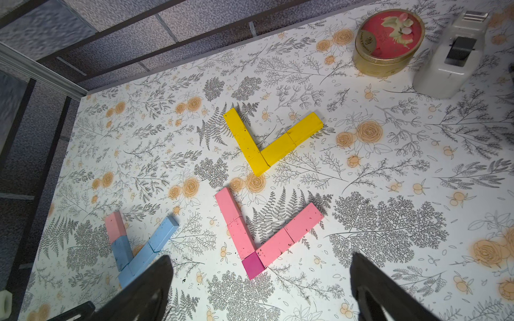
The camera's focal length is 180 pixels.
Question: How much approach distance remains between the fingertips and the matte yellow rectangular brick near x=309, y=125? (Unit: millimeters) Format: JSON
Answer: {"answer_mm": 265}

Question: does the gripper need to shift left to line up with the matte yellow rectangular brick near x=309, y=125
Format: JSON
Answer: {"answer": false}

